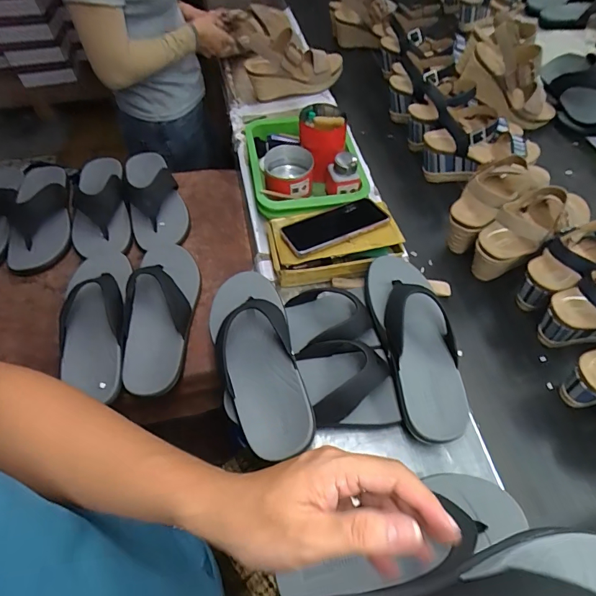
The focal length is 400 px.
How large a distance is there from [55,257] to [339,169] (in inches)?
21.44

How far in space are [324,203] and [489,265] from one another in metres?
0.29

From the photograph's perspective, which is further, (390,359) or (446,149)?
(446,149)

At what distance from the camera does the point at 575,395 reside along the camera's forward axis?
1.693 ft

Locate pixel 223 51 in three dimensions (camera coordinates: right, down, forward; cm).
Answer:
(-19.8, -66.0, 113.0)

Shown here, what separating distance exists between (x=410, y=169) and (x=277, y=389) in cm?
63.4

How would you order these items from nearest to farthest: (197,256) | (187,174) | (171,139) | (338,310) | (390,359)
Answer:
(390,359), (338,310), (197,256), (187,174), (171,139)

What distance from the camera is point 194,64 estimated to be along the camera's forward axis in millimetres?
1075

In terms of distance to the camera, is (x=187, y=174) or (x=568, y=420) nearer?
(x=568, y=420)

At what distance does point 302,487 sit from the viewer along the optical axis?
8.52 inches

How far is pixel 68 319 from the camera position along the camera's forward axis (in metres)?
0.65

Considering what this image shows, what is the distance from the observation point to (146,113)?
3.362 feet

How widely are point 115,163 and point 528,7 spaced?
1297mm

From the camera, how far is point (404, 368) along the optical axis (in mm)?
500

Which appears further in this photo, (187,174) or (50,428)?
(187,174)

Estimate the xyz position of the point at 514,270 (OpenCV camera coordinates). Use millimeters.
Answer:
(372, -47, 684)

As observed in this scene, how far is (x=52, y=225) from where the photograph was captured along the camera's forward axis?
31.20 inches

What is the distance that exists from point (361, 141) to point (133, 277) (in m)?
0.59

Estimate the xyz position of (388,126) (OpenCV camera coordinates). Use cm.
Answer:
(21.0, -39.3, 94.7)

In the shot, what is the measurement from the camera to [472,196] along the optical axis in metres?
0.64

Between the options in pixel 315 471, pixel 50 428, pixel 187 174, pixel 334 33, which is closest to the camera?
pixel 315 471

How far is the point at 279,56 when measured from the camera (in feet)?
3.16

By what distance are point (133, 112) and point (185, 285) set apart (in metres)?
0.57
